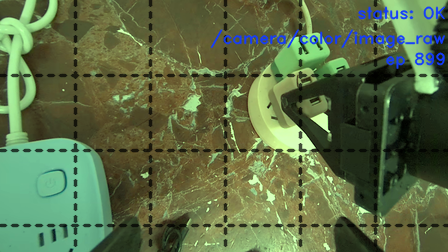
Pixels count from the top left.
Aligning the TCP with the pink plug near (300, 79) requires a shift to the right.
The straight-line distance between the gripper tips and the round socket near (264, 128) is 5.3 in.
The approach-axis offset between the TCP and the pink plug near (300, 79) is 4.5 in.
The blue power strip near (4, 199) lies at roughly 5.3 in from the camera.
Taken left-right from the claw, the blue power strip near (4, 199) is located 5.8 in left.
